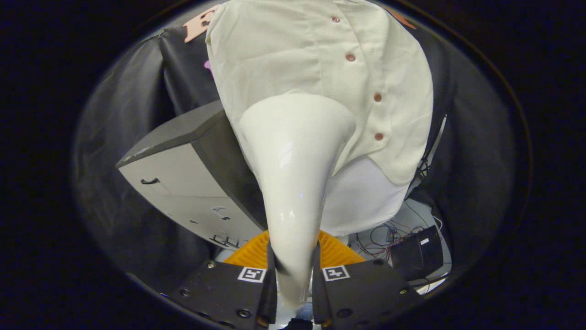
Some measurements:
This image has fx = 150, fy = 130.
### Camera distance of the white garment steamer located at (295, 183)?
about 9.5 centimetres

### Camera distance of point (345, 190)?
about 29.5 centimetres

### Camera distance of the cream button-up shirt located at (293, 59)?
about 14.4 centimetres

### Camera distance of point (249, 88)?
about 17.3 centimetres

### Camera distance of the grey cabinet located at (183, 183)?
about 23.6 centimetres

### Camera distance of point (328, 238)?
about 11.4 centimetres

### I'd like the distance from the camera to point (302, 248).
about 9.6 centimetres

